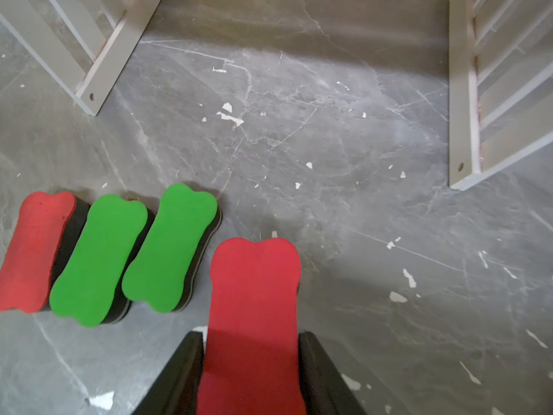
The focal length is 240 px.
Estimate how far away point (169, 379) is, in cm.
6.8
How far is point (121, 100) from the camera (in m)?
0.214
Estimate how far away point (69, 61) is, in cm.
17.9
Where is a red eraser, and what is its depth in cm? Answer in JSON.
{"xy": [249, 383], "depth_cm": 8.2}
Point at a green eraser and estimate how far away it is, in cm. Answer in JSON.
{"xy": [159, 274], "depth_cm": 14.4}
